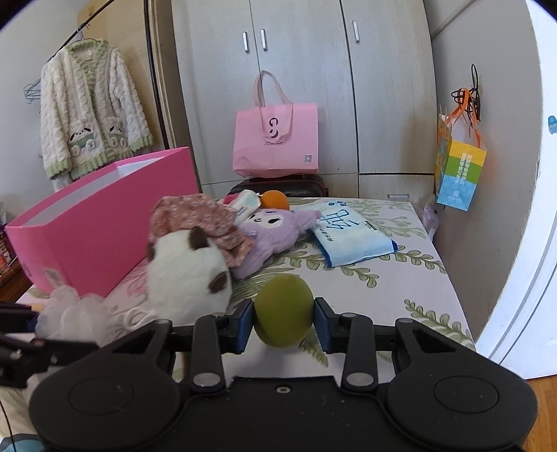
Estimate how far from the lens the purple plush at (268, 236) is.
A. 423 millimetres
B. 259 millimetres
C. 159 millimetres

B. 259 millimetres

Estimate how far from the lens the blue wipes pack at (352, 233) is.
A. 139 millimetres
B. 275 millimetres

B. 275 millimetres

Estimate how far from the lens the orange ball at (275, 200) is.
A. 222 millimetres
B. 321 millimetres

B. 321 millimetres

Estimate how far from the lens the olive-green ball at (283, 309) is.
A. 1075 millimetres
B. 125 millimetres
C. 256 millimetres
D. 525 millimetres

B. 125 millimetres

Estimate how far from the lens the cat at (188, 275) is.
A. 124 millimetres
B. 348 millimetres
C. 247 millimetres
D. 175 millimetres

D. 175 millimetres

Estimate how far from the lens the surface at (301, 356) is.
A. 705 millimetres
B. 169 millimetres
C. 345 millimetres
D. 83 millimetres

B. 169 millimetres

